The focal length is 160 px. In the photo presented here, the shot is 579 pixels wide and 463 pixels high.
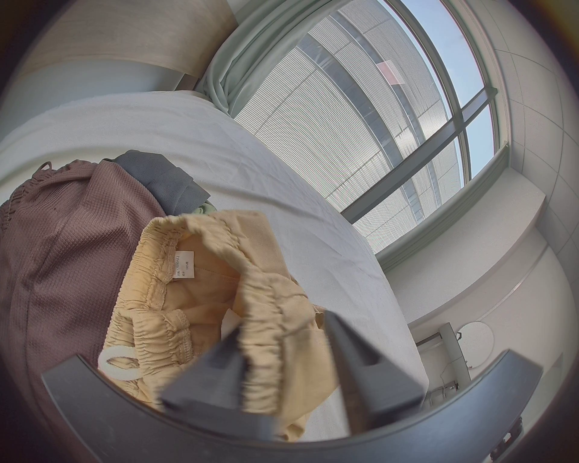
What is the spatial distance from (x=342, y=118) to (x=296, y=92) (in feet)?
1.225

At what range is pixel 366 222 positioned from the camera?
4.974 ft

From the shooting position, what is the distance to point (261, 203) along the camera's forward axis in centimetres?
41.4

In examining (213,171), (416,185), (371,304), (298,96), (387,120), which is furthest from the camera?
(416,185)

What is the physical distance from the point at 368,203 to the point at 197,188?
4.808 ft

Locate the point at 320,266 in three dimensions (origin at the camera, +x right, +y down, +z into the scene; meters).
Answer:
(0.093, 0.102, 0.440)

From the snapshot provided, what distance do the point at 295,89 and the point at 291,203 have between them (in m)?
0.855

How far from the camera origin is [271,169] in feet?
2.205

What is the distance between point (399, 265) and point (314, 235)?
194.0 cm

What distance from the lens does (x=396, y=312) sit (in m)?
0.782

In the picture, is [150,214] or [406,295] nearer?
[150,214]

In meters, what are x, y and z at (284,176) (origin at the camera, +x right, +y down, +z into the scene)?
(-0.021, -0.271, 0.751)

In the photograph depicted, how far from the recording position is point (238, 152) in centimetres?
51.7

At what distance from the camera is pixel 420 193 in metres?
1.316

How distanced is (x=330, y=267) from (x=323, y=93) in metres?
1.105

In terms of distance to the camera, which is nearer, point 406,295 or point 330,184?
point 330,184

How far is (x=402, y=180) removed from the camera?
1179 mm

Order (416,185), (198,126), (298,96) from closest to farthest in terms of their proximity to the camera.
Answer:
(198,126), (298,96), (416,185)

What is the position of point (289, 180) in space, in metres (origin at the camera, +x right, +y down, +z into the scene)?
(0.008, -0.268, 0.795)

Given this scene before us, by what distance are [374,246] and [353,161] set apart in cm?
108.4

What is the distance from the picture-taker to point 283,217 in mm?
457

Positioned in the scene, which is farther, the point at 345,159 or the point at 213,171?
the point at 345,159

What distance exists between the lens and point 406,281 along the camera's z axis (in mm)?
1650
